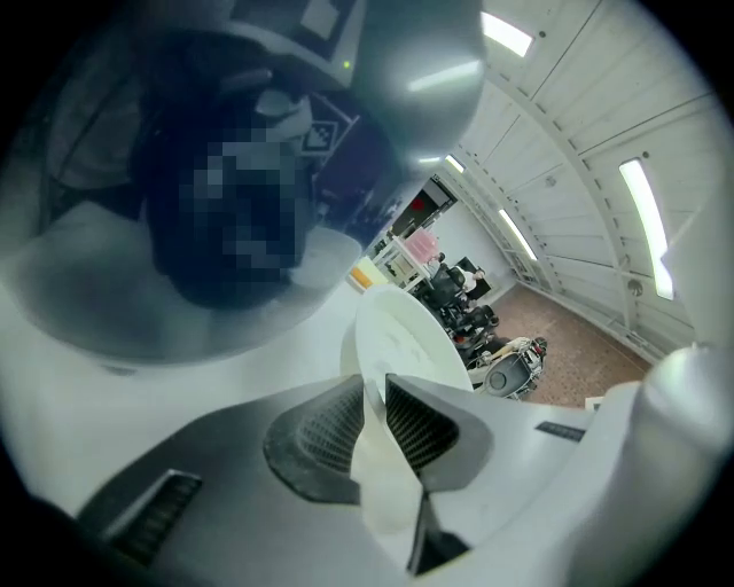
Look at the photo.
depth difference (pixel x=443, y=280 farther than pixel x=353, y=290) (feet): 6.9
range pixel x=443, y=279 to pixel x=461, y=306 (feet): 6.6
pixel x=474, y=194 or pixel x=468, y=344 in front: pixel x=468, y=344
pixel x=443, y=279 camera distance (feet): 8.0
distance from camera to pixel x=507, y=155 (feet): 5.8
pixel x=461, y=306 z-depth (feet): 13.1
